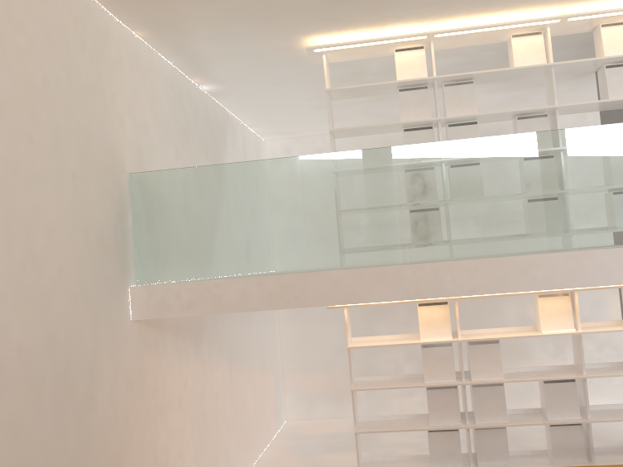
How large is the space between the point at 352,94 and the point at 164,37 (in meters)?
1.60

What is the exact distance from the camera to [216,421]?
6.63 m

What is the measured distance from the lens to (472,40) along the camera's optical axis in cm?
597

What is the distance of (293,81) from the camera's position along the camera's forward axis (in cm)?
711

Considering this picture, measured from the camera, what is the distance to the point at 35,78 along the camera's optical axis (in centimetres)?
377

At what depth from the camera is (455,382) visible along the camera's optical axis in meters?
5.72

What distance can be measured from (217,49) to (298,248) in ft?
6.66

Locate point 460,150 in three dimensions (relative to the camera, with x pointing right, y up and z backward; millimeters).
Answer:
(948, 533, -4684)

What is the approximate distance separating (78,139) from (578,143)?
3.04 metres

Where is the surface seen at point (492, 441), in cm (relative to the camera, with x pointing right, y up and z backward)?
(140, -161, -573)

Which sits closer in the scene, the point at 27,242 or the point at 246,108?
the point at 27,242

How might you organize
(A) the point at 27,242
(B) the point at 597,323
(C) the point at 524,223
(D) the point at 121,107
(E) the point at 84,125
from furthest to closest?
(B) the point at 597,323 → (D) the point at 121,107 → (C) the point at 524,223 → (E) the point at 84,125 → (A) the point at 27,242

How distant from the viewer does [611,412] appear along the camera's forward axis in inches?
227

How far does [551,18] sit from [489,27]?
0.46m

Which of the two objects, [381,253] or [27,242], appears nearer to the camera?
[27,242]

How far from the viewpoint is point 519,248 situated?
462 cm

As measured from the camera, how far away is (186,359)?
19.4 ft

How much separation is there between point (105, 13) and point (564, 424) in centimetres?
462

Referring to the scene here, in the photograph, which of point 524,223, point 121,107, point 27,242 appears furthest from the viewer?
point 121,107

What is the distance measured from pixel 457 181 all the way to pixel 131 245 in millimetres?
2197

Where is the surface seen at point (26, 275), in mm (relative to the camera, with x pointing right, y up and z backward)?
(-1380, -204, -3525)

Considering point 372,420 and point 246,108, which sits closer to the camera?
point 372,420

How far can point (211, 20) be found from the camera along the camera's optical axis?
204 inches
